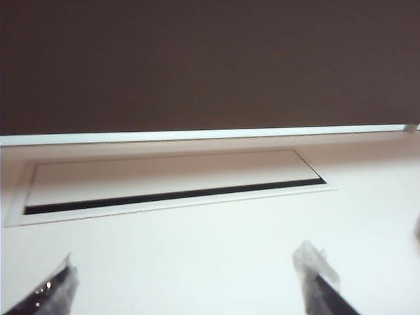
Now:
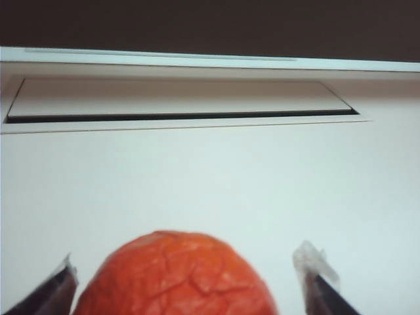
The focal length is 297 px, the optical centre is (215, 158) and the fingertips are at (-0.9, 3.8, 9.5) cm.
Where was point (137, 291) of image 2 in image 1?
out of view
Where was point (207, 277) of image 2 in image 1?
out of view
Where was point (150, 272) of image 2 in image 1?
out of view
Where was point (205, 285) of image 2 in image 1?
out of view
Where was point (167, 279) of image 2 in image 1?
out of view
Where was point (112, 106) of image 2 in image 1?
[115, 189]
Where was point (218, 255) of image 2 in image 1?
out of view
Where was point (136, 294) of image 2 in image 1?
out of view
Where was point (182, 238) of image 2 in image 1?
out of view
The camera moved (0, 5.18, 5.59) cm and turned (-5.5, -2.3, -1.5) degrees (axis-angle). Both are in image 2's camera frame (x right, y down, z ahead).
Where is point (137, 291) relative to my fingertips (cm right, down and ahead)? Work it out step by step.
Same point in image 1: out of view, so can't triangulate
Depth: about 8.5 cm
Right of the camera = (x - centre x) * depth / focal length = (137 - 215) * 8.5 / 297 = -2.2 cm
Down from the camera = (y - centre y) * depth / focal length = (291 - 158) * 8.5 / 297 = 3.8 cm
Offset = (right, down, depth) - fingertips = (-2.2, 3.8, 8.5) - (-0.9, 3.8, 9.5) = (-1.3, 0.0, -1.0) cm
Between the fingers? yes
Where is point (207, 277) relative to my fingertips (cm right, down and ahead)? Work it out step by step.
Same point in image 1: out of view, so can't triangulate
Depth: about 9.1 cm
Right of the camera = (x - centre x) * depth / focal length = (207 - 215) * 9.1 / 297 = -0.2 cm
Down from the camera = (y - centre y) * depth / focal length = (277 - 158) * 9.1 / 297 = 3.6 cm
Offset = (right, down, depth) - fingertips = (-0.2, 3.6, 9.1) - (-0.9, 3.8, 9.5) = (0.7, -0.2, -0.4) cm
Between the fingers? yes
